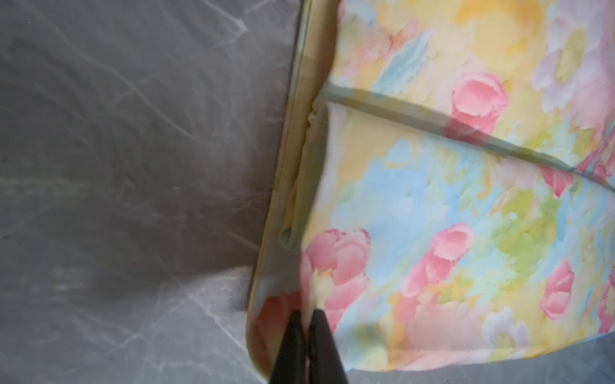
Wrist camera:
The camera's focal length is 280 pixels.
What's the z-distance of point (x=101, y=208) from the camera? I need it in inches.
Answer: roughly 3.4 inches
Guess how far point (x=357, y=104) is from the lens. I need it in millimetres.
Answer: roughly 106 millimetres
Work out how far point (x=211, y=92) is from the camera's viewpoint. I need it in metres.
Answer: roughly 0.088 metres
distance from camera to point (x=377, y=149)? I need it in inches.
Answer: roughly 4.0 inches
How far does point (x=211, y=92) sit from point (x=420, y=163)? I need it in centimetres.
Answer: roughly 8.1 centimetres
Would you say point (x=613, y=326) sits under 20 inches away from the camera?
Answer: yep
